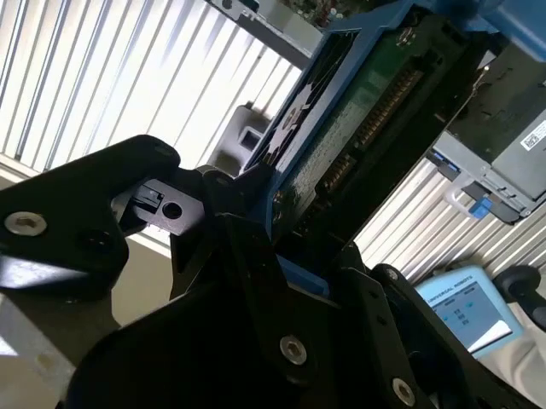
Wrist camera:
**Question:** Pixel [158, 31]: more than 60 centimeters from the lens or not?
A: No
B: Yes
**Answer:** A

**Question:** Determine whether pixel [111, 62] is located at a distance greater than 80 centimeters from the camera.
A: Yes
B: No
**Answer:** B

**Question:** Does pixel [96, 255] appear deeper in the image than pixel [243, 109]?
A: Yes
B: No
**Answer:** B

**Question:** Where along the depth axis is pixel [39, 178], counting from the camera?
A: 13.6 centimeters
B: 7.7 centimeters
C: 2.4 centimeters
D: 4.3 centimeters
**Answer:** B

**Question:** How do pixel [313, 360] and pixel [495, 325] compare, which is closer to the camera?
A: pixel [495, 325]
B: pixel [313, 360]
**Answer:** B

**Question:** dist pixel [495, 325] to pixel [243, 109]?
A: 56.8 centimeters
B: 32.6 centimeters
**Answer:** A

**Question:** Distance from pixel [111, 62] to pixel [313, 360]?
A: 20.8 centimeters
B: 46.7 centimeters
C: 31.2 centimeters
D: 13.9 centimeters
**Answer:** B

